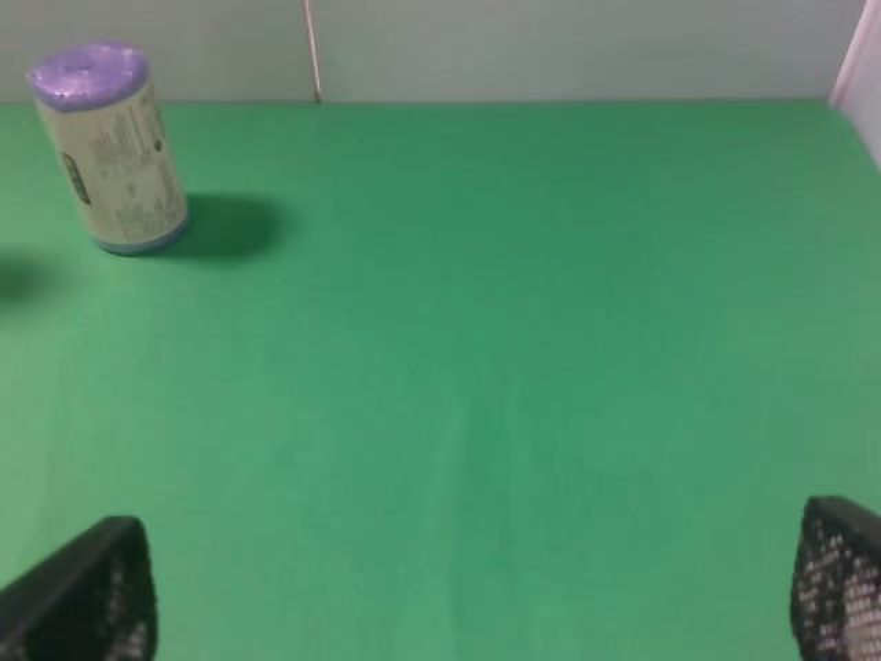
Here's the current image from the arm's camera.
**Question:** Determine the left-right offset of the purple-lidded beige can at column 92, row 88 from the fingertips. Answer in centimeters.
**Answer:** 18.2 left

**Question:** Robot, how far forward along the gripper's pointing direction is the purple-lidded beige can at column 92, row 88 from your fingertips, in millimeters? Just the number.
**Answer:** 353

